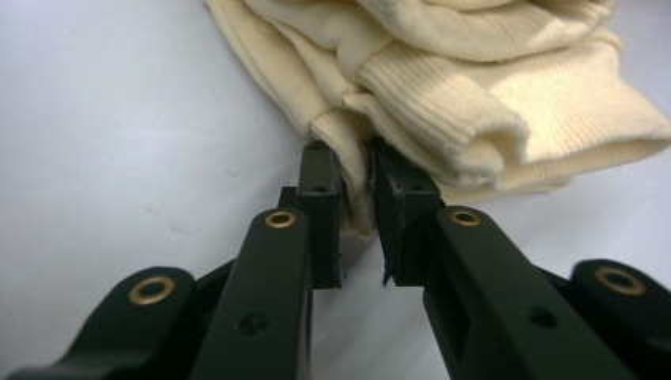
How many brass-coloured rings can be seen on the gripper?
There are four brass-coloured rings.

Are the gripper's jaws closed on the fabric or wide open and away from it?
Closed on the fabric

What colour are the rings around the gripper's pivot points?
The rings are a brassy gold colour.

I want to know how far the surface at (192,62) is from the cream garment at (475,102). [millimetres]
107 mm

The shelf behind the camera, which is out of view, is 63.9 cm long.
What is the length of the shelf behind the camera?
63.9 cm

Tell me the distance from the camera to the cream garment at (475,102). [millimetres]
67 mm

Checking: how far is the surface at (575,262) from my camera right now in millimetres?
111 mm

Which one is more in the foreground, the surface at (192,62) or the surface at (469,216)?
the surface at (469,216)

